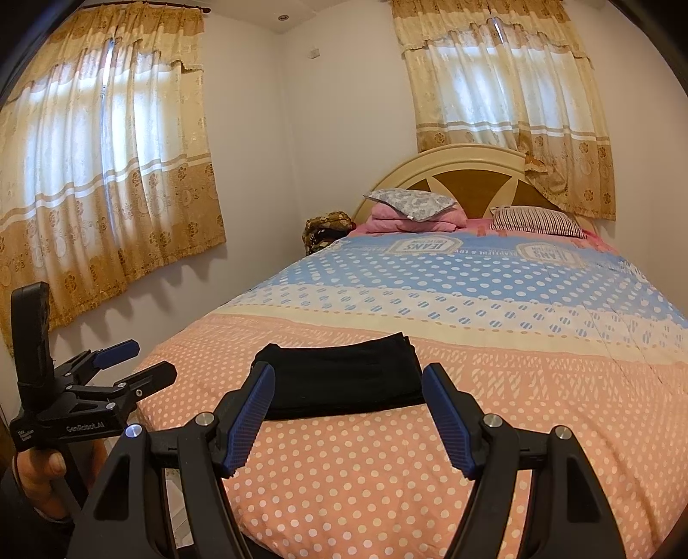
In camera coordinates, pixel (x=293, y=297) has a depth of 0.80 m.
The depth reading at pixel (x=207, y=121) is 1.28 m.
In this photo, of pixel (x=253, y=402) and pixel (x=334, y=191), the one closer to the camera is pixel (x=253, y=402).
